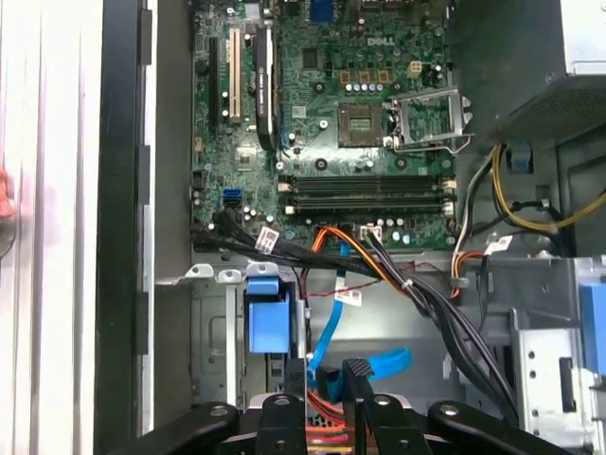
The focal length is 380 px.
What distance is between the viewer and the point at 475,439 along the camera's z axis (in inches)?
3.85

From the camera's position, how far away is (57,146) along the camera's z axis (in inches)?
14.56

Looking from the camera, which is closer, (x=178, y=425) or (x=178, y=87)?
(x=178, y=425)

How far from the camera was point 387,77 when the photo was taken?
35.2cm

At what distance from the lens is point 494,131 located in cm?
30.7

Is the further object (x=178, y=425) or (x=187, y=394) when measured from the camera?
(x=187, y=394)

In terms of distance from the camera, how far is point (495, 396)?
0.23m

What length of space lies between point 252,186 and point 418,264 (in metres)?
0.17

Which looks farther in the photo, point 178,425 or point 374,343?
point 374,343

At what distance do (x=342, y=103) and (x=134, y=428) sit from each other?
302mm

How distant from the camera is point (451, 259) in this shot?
0.35m

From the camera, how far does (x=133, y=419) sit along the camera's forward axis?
0.597ft

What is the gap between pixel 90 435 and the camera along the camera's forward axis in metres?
0.35

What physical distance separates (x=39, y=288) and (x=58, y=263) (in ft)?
0.10

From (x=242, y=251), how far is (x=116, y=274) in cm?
11.3

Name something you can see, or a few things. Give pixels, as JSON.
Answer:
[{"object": "blue cable", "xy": [374, 362]}]

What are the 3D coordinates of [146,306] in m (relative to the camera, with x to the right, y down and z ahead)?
(-0.079, 0.038, 0.190)

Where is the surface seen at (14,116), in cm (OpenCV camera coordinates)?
(-28.7, -11.6, 37.2)
